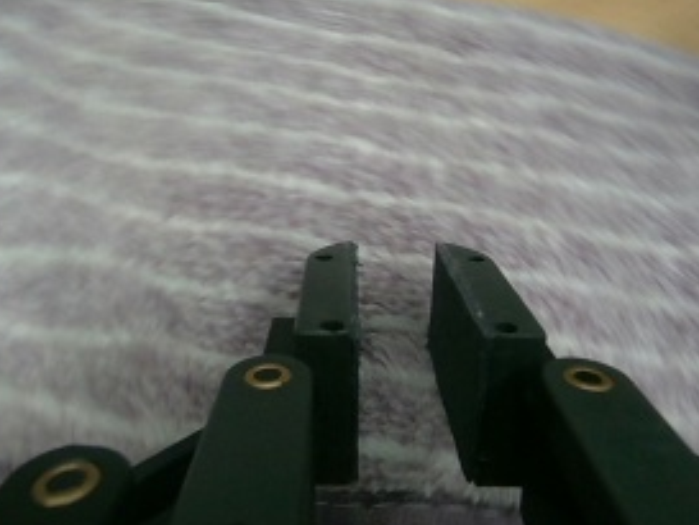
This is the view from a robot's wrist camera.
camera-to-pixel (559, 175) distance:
14.0 cm
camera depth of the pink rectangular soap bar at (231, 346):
no pink rectangular soap bar in view
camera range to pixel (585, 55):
16.0 cm
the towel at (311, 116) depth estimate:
14.3 cm
